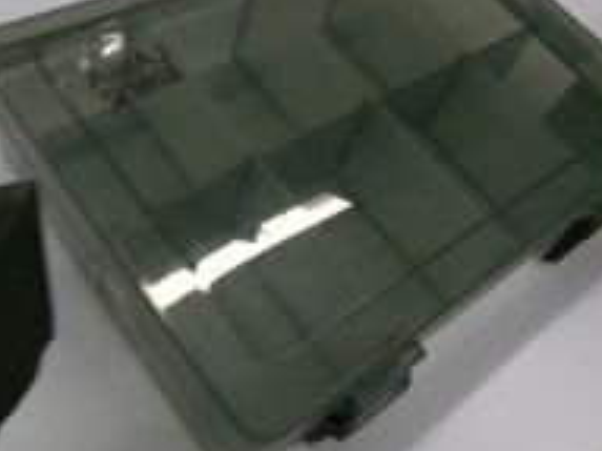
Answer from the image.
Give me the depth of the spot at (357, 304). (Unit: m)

About 0.169m.

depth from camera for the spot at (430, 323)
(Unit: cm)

About 17.1cm.

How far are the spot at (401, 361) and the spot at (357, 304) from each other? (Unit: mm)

About 17mm.

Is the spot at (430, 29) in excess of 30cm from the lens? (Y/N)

N.

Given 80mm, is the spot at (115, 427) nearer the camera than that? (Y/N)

N.

